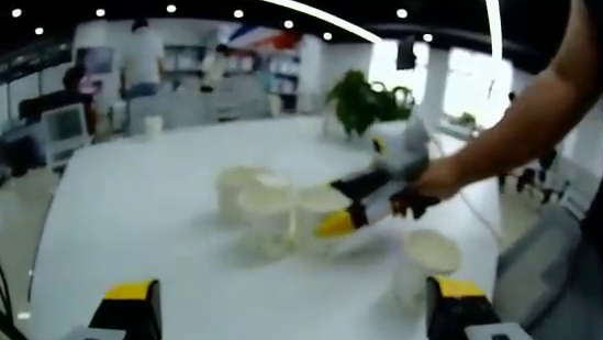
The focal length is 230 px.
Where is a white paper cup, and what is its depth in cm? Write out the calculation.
Position in the image: (319, 201)
Edges: (304, 251), (328, 186)
Apparent size = √((328 − 304)² + (251 − 186)²) = 69 px
Actual size ≈ 10.0 cm
Distance = focal length × actual size ÷ apparent size = 230 × 10.0 ÷ 69 = 33.3 cm
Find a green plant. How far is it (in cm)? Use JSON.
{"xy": [365, 103], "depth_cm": 77.7}
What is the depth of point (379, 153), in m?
0.30
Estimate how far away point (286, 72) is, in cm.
553.0
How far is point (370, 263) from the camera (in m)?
0.31
